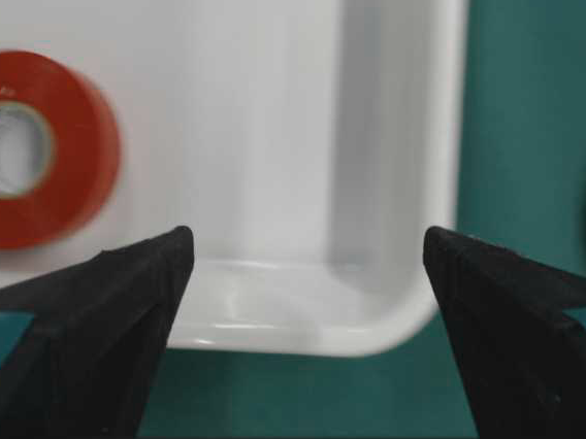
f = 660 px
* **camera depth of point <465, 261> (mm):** 131
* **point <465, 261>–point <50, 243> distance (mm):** 181
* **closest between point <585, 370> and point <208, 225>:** point <585, 370>
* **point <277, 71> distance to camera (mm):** 249
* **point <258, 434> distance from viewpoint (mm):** 250
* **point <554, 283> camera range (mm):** 112
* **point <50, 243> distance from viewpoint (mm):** 257
